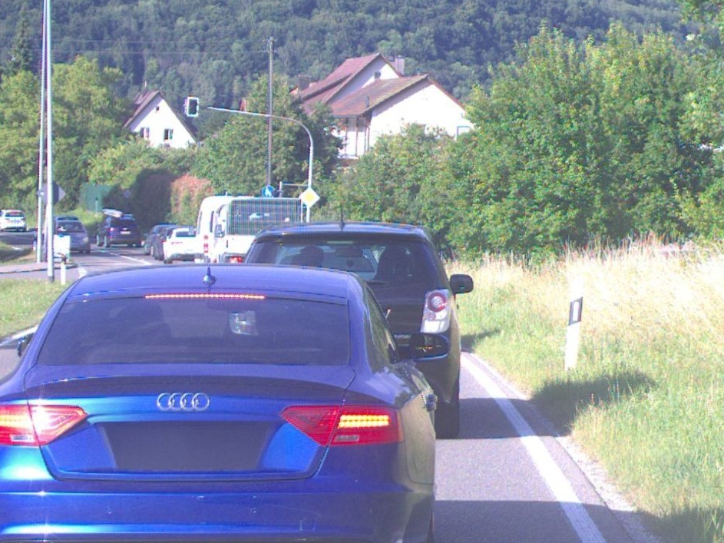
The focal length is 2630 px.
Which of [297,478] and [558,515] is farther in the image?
[558,515]

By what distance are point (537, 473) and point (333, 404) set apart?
7591 mm

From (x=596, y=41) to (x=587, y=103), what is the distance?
1.74 m

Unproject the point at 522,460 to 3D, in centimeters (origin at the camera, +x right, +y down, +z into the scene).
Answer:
(109, 127, 1781)

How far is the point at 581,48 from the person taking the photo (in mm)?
67789

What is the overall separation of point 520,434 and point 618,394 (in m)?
2.35

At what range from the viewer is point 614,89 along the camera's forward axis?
6833cm

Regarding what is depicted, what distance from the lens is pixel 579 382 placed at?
23315mm

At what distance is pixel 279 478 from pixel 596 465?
847 centimetres

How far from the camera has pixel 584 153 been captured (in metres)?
67.1

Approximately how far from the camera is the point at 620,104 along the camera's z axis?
68.0 m

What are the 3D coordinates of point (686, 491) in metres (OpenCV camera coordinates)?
(1.82, 1.22, 14.68)

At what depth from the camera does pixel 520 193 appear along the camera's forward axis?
227 feet

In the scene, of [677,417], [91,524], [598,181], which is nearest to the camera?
[91,524]

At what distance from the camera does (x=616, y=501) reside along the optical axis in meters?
15.1

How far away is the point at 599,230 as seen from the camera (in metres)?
68.9

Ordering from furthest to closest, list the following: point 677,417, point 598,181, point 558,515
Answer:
1. point 598,181
2. point 677,417
3. point 558,515

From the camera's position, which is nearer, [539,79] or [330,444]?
[330,444]

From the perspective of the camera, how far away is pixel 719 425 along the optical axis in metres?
18.0

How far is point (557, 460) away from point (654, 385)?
13.7ft

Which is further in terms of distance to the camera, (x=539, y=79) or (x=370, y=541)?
(x=539, y=79)

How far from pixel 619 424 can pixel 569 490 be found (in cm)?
357

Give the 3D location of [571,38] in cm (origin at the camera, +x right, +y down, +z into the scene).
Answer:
(544, -604, 6829)
